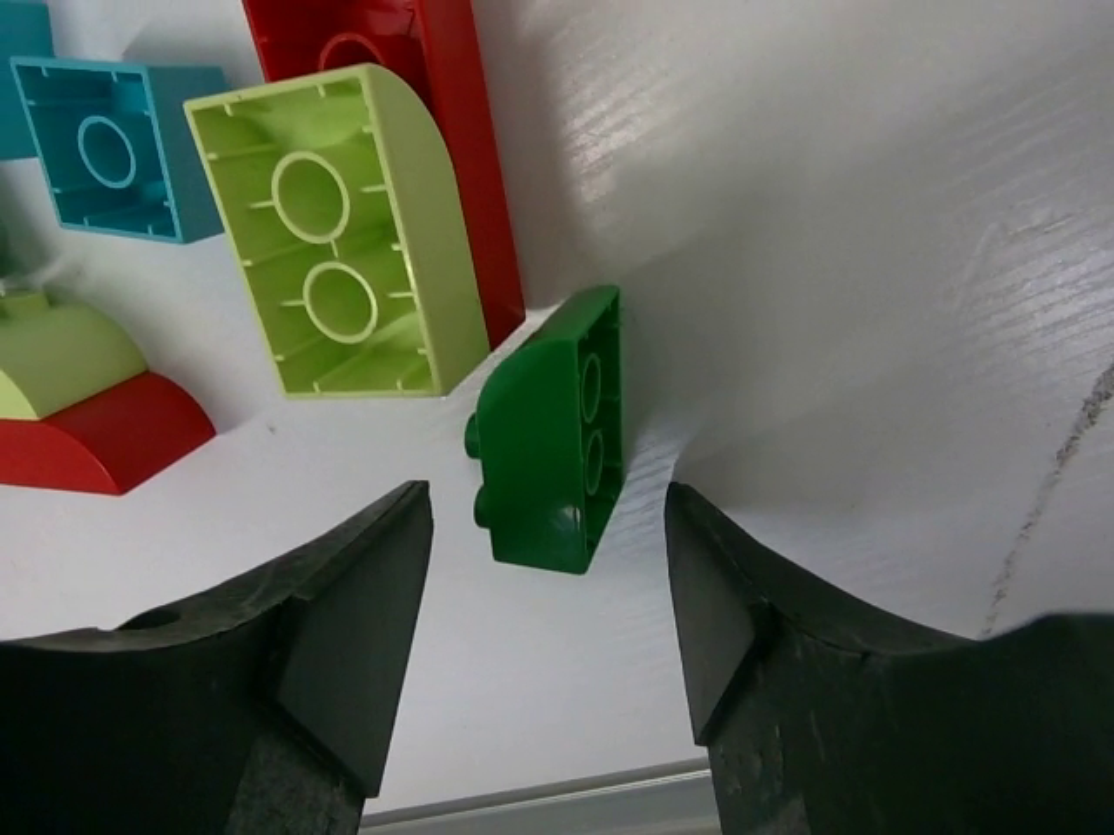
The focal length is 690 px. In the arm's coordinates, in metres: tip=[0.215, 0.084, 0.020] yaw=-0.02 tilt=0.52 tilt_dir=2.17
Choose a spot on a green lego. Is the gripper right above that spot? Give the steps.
Green lego: pixel (543, 434)
Where the gripper would land: (545, 500)
Error right in the image: about 0.008 m
Error up in the image: about 0.028 m
Image right, in the arm's axes = (cos(yaw), sin(yaw)) = (cos(-0.02), sin(-0.02)) = (1.000, -0.020)
Image up, in the arm's axes = (-sin(yaw), cos(yaw)) = (0.020, 1.000)
Move = error right * image right + error up * image up = 0.008 * (1.000, -0.020) + 0.028 * (0.020, 1.000) = (0.009, 0.028) m
New position = tip + move = (0.215, 0.084) + (0.009, 0.028) = (0.224, 0.112) m
Distance to move = sqrt(0.009^2 + 0.028^2) = 0.029 m
Lined up (within 0.02 m)? 0.029 >= 0.02, so no
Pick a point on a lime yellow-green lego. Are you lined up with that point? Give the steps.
Lime yellow-green lego: pixel (63, 352)
Where the gripper would land: (545, 500)
Error right in the image: about -0.119 m
Error up in the image: about 0.024 m
Image right, in the arm's axes = (cos(yaw), sin(yaw)) = (cos(-0.02), sin(-0.02)) = (1.000, -0.020)
Image up, in the arm's axes = (-sin(yaw), cos(yaw)) = (0.020, 1.000)
Move = error right * image right + error up * image up = -0.119 * (1.000, -0.020) + 0.024 * (0.020, 1.000) = (-0.119, 0.026) m
New position = tip + move = (0.215, 0.084) + (-0.119, 0.026) = (0.096, 0.110) m
Distance to move = sqrt((-0.119)^2 + 0.026^2) = 0.122 m
Lined up (within 0.02 m)? 0.122 >= 0.02, so no
